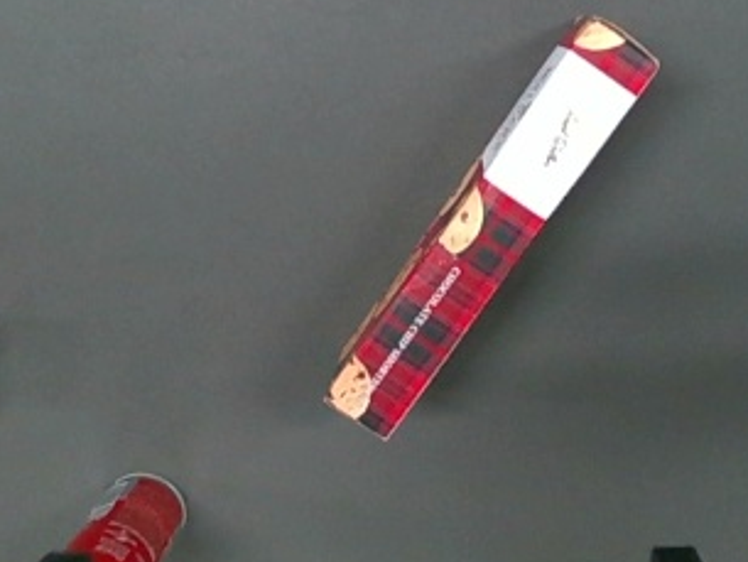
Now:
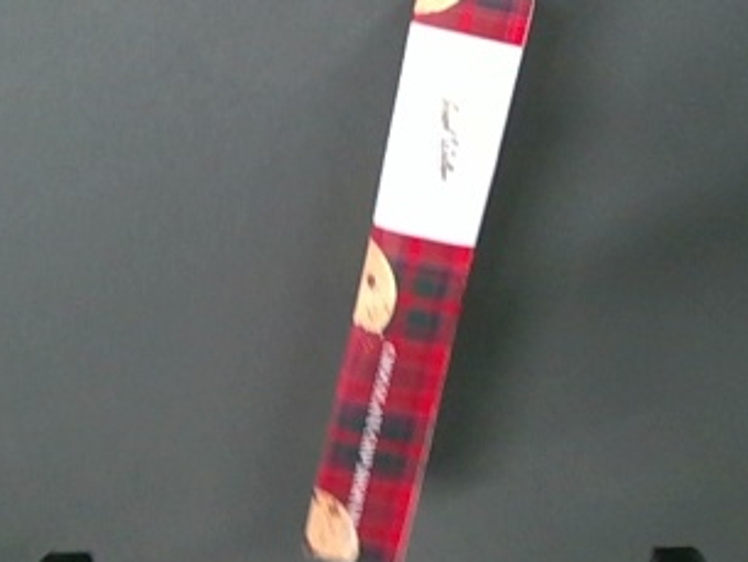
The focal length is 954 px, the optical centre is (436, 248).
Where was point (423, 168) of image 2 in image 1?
[535, 151]
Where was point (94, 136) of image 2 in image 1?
[277, 36]
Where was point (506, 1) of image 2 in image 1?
[638, 62]
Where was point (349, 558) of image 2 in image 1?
[355, 415]
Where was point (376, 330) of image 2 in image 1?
[453, 252]
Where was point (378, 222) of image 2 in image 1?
[487, 177]
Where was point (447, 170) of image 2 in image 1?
[551, 160]
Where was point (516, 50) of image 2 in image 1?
[631, 97]
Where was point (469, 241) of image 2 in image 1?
[544, 215]
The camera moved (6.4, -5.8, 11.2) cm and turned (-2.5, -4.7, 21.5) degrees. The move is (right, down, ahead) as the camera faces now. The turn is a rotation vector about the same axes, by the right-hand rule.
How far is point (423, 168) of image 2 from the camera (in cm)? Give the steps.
Same point in image 1: (535, 151)
Lens distortion: small
With the camera's turn undone = (535, 151) rotated by (2.5, 4.7, -21.5) degrees = (563, 64)
Shift in x = 563 - 423 = 140 px
Pixels from centre = 563 - 436 = 127 px
Depth = (focal length * move right - pixels from centre * move ahead) / shift = (954 * 6.4 - 127 * 11.2) / 140 = (6105.6 - 1422.4) / 140 = 4683.2 / 140 = 33.5 cm
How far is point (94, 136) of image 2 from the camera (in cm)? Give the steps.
Same point in image 1: (277, 36)
Lens distortion: small
With the camera's turn undone = (277, 36) rotated by (2.5, 4.7, -21.5) degrees = (280, 55)
Shift in x = 280 - 94 = 186 px
Pixels from centre = 280 - 436 = -156 px
Depth = (focal length * move right - pixels from centre * move ahead) / shift = (954 * 6.4 - (-156) * 11.2) / 186 = (6105.6 - (-1747.2)) / 186 = 7852.8 / 186 = 42.2 cm
